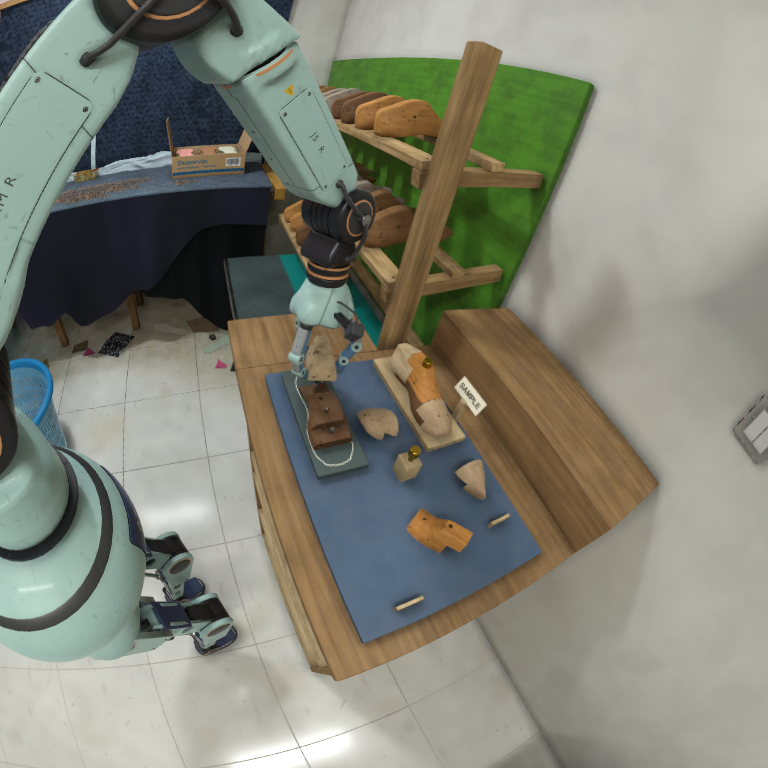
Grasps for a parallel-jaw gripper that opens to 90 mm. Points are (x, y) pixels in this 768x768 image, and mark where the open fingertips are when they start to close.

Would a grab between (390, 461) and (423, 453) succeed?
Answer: Yes

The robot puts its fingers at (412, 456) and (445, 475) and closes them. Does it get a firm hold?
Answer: No

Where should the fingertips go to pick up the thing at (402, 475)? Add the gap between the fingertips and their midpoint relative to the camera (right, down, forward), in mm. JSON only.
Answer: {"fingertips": [[392, 451], [427, 468]], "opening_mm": 59, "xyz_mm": [39, 116, 544]}

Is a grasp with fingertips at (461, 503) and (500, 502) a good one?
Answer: No

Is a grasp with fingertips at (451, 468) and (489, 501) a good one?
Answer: Yes

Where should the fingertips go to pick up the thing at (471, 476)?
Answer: [[448, 479], [487, 479]]

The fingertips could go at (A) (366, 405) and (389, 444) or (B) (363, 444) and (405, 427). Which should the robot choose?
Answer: A

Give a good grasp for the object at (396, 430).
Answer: [[355, 431], [398, 418]]

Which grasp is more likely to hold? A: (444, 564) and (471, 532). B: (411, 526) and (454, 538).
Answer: A

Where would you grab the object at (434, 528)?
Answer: [[433, 509], [446, 557]]

